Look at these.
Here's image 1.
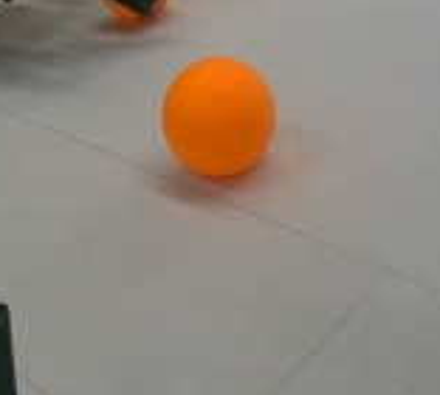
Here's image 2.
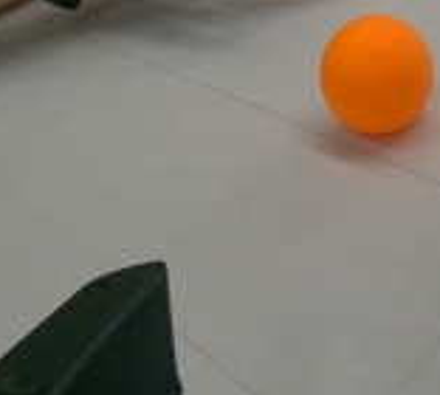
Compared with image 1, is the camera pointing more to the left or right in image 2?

left

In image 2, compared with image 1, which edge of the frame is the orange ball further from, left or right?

left

